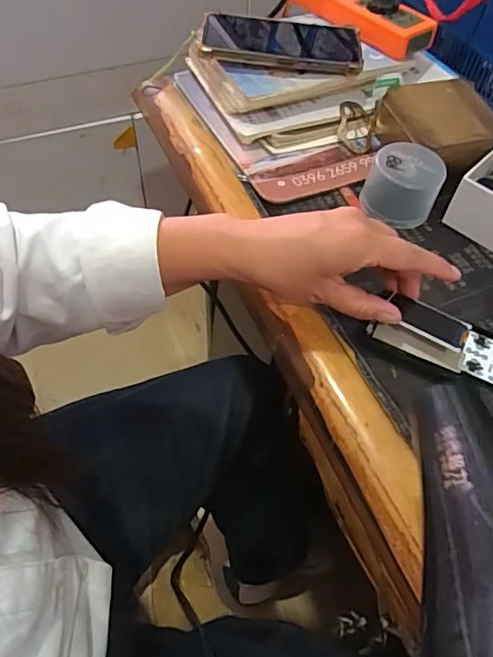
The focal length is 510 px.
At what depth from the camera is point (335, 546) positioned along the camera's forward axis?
93.7cm

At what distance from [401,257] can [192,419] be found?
356 millimetres

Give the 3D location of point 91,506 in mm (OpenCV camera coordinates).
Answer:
(-160, 182, 526)

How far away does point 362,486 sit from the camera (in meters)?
0.345

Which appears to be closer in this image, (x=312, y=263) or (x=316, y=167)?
(x=312, y=263)

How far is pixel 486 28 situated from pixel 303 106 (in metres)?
0.213

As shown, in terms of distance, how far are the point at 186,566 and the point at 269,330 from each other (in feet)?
1.128

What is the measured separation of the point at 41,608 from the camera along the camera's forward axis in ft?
0.869

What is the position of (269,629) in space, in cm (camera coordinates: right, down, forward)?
(2.3, 32.3, 56.7)

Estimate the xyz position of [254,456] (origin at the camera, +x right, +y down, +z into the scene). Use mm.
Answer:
(9, 171, 695)

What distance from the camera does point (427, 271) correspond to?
35.0cm

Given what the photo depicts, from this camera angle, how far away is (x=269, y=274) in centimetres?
34.6

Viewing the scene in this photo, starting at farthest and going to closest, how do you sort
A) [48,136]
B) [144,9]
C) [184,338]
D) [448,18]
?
[184,338] → [48,136] → [144,9] → [448,18]

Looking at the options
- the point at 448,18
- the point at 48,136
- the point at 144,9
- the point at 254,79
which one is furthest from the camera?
the point at 48,136

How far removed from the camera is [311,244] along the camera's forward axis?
333 mm

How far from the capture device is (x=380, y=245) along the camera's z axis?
0.330m

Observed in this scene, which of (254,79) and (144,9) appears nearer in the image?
(254,79)

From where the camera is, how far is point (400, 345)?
37.5cm

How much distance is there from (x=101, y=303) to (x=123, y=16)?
27.96 inches

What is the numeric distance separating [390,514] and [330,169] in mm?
317

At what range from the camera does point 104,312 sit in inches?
15.10

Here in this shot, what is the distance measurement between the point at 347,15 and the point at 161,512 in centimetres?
59.1

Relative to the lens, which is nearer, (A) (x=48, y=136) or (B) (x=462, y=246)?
(B) (x=462, y=246)
